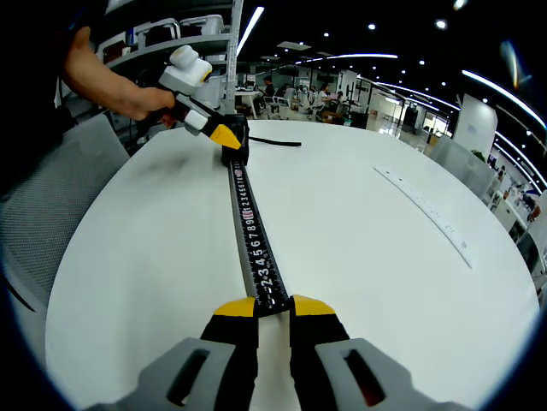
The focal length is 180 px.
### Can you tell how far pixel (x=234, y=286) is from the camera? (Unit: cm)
13.8 cm.

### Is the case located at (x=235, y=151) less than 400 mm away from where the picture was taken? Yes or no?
Yes.

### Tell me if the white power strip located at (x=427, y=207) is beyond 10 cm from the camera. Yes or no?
Yes.

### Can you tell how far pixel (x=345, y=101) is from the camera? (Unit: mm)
4279 mm.

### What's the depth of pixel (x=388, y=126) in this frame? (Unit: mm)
4371 mm.

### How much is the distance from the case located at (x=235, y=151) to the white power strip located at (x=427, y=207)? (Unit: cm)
37.3 cm.

